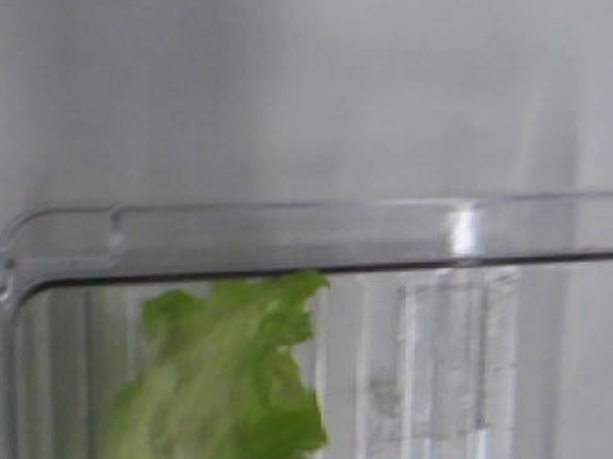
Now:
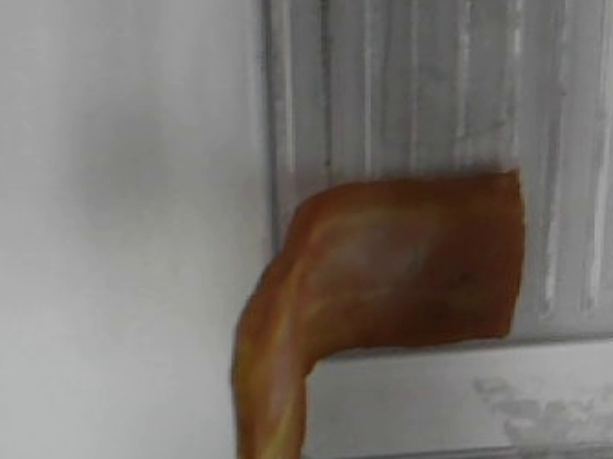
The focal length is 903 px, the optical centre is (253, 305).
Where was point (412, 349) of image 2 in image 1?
out of view
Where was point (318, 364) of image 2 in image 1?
out of view
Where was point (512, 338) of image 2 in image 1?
out of view
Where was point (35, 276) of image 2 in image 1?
out of view
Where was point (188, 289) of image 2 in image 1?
out of view
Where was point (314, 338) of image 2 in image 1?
out of view
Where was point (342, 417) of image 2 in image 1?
out of view
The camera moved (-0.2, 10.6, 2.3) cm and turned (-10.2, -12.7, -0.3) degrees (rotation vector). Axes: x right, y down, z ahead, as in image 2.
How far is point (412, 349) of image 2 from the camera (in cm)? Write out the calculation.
In image 1: out of view, so can't triangulate
Depth by eye ≈ 23.9 cm
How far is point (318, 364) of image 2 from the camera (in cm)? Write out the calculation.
In image 1: out of view, so can't triangulate
Depth by eye ≈ 23.7 cm
